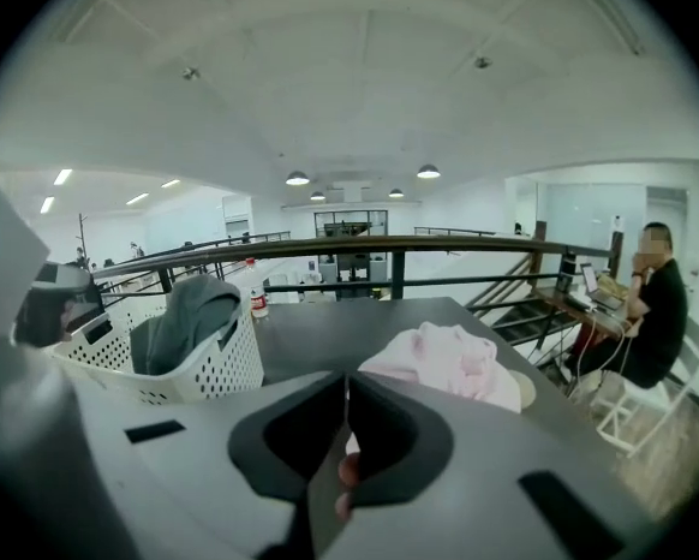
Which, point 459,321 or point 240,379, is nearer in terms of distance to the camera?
point 240,379

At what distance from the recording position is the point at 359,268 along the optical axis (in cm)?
845.9

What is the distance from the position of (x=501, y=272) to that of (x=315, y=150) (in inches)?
194.49

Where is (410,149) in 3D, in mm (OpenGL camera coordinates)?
(1628, 3506, -4138)

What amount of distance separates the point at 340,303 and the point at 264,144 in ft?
15.472

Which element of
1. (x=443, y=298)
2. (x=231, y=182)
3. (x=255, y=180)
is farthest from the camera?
(x=255, y=180)

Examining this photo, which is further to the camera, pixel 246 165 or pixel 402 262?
pixel 246 165

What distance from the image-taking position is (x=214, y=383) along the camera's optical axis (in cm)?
17.4

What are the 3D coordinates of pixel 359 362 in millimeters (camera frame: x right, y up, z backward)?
(26, -210, -438)

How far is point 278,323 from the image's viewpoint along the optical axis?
618mm

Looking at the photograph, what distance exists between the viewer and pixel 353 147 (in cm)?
413.6

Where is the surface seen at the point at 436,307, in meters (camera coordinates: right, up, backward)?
(0.361, -0.112, -0.705)

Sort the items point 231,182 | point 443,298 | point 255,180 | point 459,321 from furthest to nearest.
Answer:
point 255,180
point 231,182
point 443,298
point 459,321

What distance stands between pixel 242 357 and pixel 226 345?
0.064 meters

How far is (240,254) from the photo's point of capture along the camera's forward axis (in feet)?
2.636

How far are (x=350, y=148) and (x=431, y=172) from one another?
2.190m

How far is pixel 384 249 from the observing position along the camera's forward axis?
821 mm

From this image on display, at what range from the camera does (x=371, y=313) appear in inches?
26.81

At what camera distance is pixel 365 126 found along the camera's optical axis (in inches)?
131.50

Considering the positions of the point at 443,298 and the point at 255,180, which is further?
the point at 255,180

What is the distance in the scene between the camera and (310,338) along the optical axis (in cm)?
53.8

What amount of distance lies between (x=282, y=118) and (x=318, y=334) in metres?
4.192
